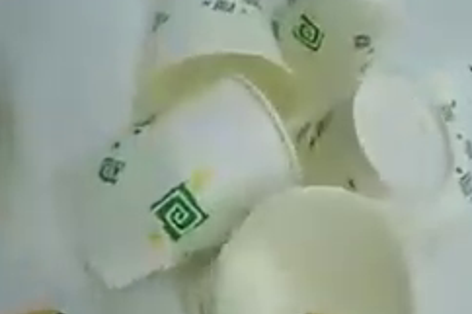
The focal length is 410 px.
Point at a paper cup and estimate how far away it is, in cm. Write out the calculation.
Location: (186, 174)
Opposite edges: (147, 121), (212, 246)
Size in the image = √((212 − 147)² + (246 − 121)²) = 141 px
True size ≈ 5.4 cm
Distance from the camera = focal length × true size / size in the image = 410 × 5.4 / 141 = 15.7 cm
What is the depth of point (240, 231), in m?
0.136
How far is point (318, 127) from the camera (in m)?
0.165
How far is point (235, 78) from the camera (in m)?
0.158
